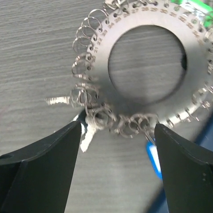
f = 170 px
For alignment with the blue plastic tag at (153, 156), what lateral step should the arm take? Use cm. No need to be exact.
About 4 cm right.
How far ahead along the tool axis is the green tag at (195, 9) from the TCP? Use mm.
That'd be 118 mm.
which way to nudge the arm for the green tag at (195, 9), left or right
From what I can see, right.
